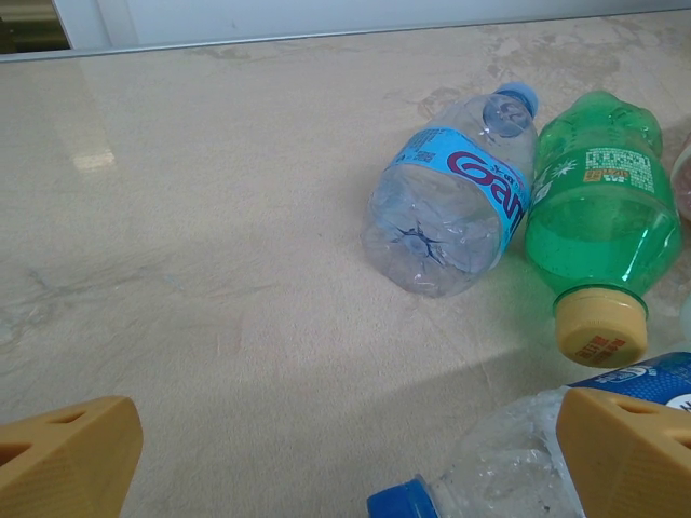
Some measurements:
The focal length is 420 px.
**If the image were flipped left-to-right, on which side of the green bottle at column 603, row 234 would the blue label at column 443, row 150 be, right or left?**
right

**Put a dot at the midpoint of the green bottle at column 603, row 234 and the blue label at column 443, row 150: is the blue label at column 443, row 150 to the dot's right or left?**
left

